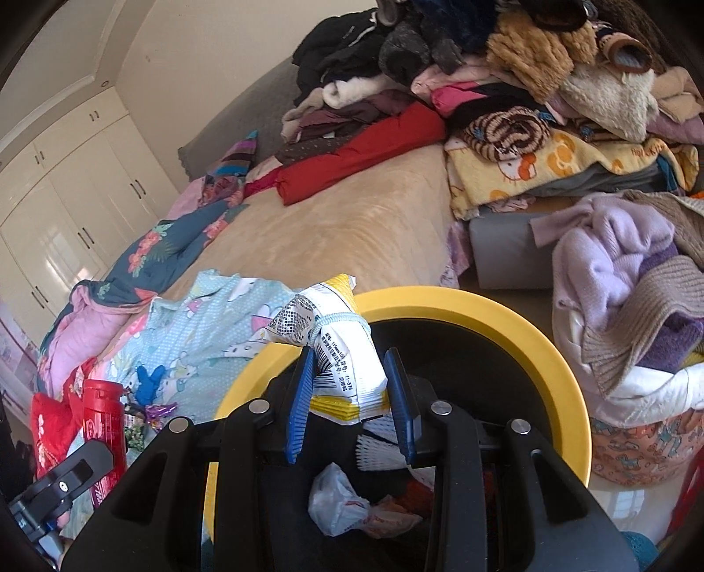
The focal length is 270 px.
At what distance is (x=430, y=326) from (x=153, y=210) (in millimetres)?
3145

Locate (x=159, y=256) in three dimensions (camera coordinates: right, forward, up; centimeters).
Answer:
(-71.3, 82.4, 12.3)

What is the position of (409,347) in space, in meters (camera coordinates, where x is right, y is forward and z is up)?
(0.053, 0.233, -0.052)

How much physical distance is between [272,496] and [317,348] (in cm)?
18.9

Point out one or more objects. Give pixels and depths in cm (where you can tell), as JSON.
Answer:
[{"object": "candy tube", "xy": [103, 422]}, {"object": "crumpled white bag", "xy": [339, 502], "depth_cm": 19.9}]

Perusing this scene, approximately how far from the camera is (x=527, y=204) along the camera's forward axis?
557 millimetres

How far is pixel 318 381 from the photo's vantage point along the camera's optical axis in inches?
4.35

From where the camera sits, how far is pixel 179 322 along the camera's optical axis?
1.441 feet

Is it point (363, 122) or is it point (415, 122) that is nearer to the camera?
point (415, 122)

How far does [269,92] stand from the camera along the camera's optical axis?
3.890 ft

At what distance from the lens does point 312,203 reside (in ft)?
2.12

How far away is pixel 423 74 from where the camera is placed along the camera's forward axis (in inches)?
19.64

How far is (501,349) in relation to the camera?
0.550ft

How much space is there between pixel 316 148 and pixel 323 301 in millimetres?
705

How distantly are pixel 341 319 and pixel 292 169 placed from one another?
2.308ft

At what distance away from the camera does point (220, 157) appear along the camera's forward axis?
5.330 ft

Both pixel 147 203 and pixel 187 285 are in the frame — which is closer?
pixel 187 285

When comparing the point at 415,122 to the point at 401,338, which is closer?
the point at 401,338
